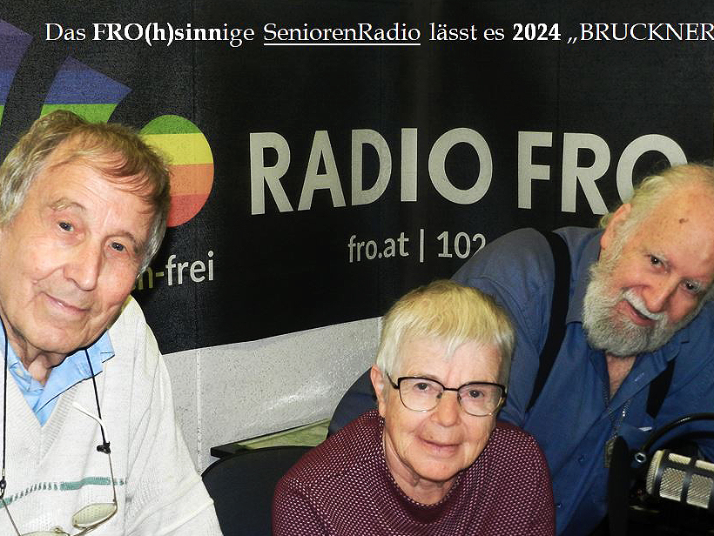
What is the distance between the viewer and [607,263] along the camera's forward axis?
6.93ft

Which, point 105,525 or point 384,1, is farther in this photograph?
point 384,1

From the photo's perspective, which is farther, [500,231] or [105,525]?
[500,231]

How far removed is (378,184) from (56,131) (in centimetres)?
277

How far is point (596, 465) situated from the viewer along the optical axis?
2.19m

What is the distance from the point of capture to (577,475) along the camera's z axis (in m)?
2.20

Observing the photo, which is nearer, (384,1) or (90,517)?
(90,517)

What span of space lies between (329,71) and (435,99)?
50 centimetres

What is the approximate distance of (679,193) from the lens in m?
2.04

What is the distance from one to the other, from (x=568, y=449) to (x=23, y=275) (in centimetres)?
117

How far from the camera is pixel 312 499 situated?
69.7 inches

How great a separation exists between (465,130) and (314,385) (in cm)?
118

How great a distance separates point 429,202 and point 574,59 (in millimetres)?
856

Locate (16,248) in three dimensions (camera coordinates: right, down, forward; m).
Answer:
(-0.50, -0.03, 1.55)

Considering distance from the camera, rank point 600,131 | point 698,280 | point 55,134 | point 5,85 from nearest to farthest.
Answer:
point 55,134, point 698,280, point 5,85, point 600,131

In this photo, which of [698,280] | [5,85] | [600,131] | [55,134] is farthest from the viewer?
[600,131]

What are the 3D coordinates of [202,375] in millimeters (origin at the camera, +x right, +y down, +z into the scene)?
(-551, 383, 3775)

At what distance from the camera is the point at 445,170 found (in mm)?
4317

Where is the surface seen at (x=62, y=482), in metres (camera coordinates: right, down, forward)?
(-0.46, 0.33, 1.65)

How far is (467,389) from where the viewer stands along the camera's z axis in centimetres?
181

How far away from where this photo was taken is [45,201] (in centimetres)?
156

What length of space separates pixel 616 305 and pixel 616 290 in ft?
0.10

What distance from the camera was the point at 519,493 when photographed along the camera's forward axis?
1.91 meters
